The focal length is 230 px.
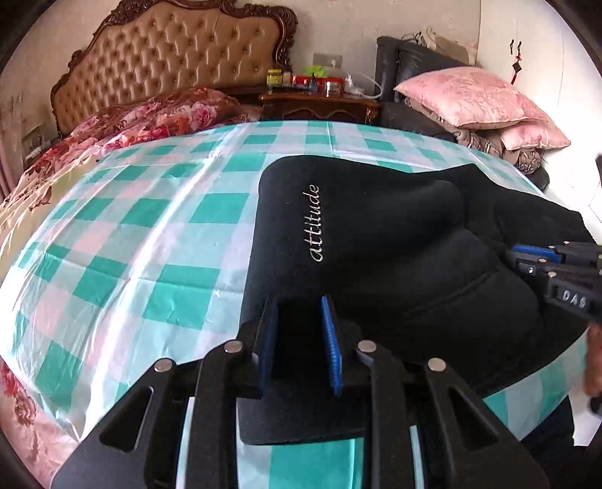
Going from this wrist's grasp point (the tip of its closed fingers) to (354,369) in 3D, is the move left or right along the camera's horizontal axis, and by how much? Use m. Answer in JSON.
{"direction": "right", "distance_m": 0.018}

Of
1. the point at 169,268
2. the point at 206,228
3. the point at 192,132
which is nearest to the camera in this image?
the point at 169,268

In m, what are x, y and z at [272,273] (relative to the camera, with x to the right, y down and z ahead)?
(-0.015, 0.014, 0.129)

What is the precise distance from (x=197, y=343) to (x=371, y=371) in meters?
0.12

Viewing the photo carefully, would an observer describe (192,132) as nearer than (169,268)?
No

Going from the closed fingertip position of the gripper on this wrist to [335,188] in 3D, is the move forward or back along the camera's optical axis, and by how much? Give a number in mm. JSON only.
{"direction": "forward", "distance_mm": 40}

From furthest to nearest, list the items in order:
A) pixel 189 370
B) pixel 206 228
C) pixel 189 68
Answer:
1. pixel 189 68
2. pixel 206 228
3. pixel 189 370

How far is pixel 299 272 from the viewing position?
13.0 cm

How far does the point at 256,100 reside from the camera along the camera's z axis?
117.0 centimetres

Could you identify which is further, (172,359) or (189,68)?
(189,68)

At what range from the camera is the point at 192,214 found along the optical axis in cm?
23.7

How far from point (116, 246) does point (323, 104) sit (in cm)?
103.0

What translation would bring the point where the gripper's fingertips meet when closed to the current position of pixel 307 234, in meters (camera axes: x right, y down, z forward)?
(0.005, -0.043, 0.015)

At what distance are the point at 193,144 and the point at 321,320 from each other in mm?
472

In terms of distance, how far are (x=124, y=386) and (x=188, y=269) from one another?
0.11m

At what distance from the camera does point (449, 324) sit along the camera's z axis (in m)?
0.12

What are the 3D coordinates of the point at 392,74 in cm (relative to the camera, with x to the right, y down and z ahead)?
(49.9, -92.9, 90.9)

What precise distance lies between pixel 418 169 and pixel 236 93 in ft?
4.17

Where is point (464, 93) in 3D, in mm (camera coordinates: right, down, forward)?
(609, -571, 547)

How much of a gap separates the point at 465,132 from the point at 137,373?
98.1 centimetres

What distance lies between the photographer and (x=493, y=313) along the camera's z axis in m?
0.12

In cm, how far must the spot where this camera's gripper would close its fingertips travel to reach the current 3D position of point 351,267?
3.9

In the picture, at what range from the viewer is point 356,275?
0.439ft

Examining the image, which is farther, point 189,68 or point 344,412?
point 189,68

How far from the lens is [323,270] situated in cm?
13.2

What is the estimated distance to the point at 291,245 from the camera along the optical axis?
0.14 m

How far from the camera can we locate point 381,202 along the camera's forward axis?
16.7 centimetres
